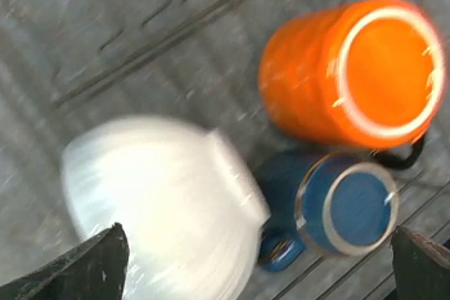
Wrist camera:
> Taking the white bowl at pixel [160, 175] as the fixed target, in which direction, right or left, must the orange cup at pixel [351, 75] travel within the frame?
left
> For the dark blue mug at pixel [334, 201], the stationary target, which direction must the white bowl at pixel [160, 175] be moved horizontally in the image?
right
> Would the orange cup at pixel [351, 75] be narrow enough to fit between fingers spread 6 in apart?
yes
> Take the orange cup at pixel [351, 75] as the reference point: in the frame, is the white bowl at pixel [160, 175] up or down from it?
down
